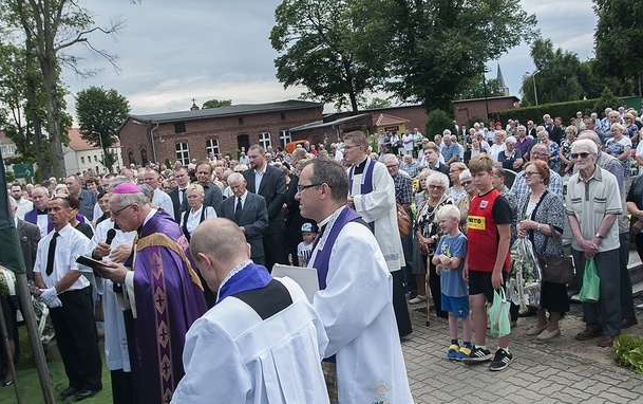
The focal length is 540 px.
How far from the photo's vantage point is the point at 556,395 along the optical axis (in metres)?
4.61

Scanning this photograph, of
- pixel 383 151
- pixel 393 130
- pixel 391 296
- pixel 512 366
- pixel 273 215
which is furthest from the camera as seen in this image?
pixel 393 130

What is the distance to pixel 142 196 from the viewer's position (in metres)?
3.94

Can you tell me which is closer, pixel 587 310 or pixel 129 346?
pixel 129 346

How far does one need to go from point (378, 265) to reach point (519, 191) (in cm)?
422

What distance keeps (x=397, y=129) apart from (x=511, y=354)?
3897 centimetres

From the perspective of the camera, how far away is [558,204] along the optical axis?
5501 millimetres

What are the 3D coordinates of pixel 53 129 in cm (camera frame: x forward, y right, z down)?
(2225, -1102, -298)

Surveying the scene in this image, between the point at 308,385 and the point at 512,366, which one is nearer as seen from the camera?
the point at 308,385

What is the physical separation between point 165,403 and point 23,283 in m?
1.44

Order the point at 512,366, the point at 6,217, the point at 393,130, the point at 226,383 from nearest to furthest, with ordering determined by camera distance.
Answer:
the point at 226,383 → the point at 6,217 → the point at 512,366 → the point at 393,130

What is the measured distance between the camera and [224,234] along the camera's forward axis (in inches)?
87.2

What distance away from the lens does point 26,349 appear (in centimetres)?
785

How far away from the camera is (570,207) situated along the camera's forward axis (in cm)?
565

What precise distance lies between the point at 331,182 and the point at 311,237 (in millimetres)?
3524

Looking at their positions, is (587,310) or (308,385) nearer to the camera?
(308,385)

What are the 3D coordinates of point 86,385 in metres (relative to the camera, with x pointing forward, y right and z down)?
(5.88, -2.53, 1.97)

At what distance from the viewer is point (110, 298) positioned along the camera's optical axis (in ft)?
14.5

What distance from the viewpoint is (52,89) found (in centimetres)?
2225

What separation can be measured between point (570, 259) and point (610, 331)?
87cm

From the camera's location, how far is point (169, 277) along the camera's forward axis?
3627 millimetres

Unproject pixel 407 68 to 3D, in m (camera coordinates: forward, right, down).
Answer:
(40.59, 6.51, -10.17)

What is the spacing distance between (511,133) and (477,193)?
16.8 metres
